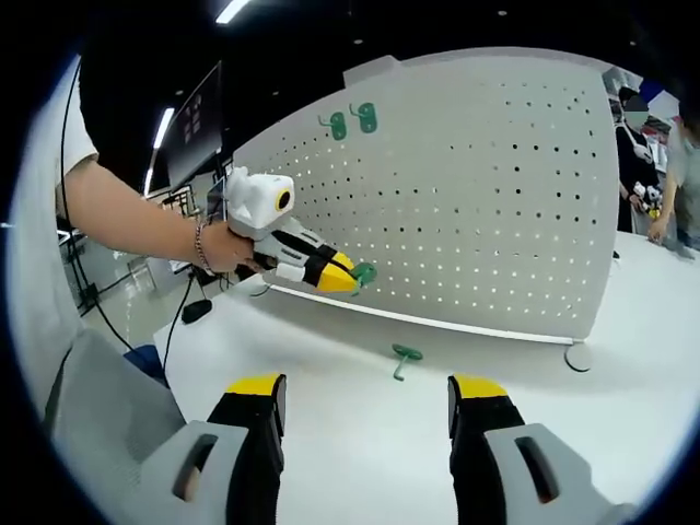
**Question:** Which of the spot at pixel (399, 457) and the white table at pixel (350, 438) is at the front, depth-wise?
**Answer:** the spot at pixel (399, 457)

**Question:** delta depth the spot at pixel (200, 200) vs the spot at pixel (393, 131) (mm)?
**Answer:** about 3520mm

**Question:** The spot at pixel (376, 302) is less than 240mm from camera, true? (Y/N)
**Answer:** N

**Question:** In the actual world, the white table at pixel (350, 438) is how far from the spot at pixel (375, 114) (mm)?
**Answer:** about 388mm

**Question:** Guess how far the spot at pixel (375, 114) is from the lens. [mm]
**Answer:** about 259mm

**Question:** depth of the spot at pixel (222, 338)
[mm]
**Answer:** about 389mm

**Question:** Give the depth of the spot at pixel (196, 241) relative to the camera. [mm]
**Answer:** about 244mm

